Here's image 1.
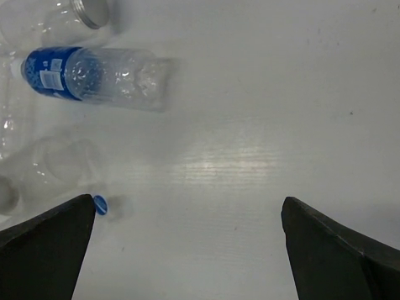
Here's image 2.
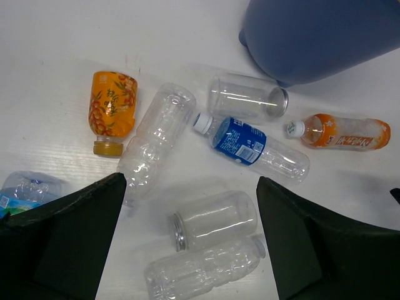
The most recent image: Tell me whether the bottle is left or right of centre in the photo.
right

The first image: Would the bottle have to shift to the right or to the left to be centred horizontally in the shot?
right

